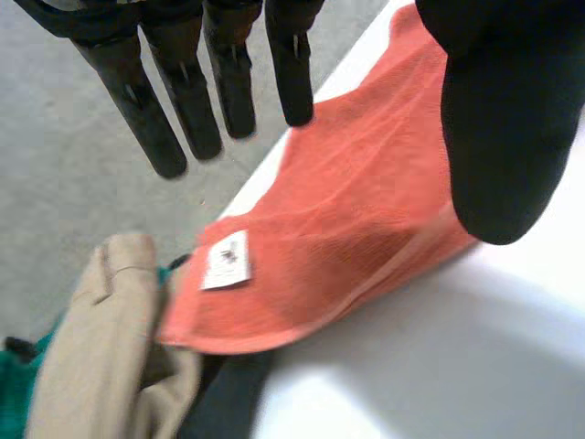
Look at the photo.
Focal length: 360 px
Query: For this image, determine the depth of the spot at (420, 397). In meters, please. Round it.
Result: about 0.17 m
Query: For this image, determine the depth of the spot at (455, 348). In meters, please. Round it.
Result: about 0.17 m
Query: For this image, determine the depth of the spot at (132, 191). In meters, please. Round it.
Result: about 0.61 m
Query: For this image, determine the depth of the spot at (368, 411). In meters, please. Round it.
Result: about 0.18 m
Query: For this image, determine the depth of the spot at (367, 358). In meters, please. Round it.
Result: about 0.20 m
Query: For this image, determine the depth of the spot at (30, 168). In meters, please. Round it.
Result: about 0.54 m
